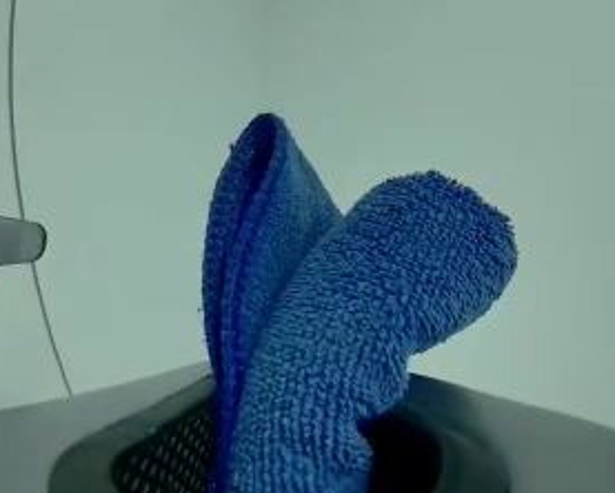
the cloth located at x=323, y=327 depth from viewpoint ... 2.8 inches
distance from camera to the spot at x=98, y=238 ... 24.3 inches
camera-to-spot at x=387, y=7 distance ... 34.8 inches
camera-nearest of the spot at x=351, y=336 and the spot at x=183, y=280 ... the spot at x=351, y=336
distance camera to the spot at x=385, y=338 ... 2.8 inches
the spot at x=407, y=56 depth ... 34.8 inches
the spot at x=127, y=265 distance from viewpoint ... 27.2 inches
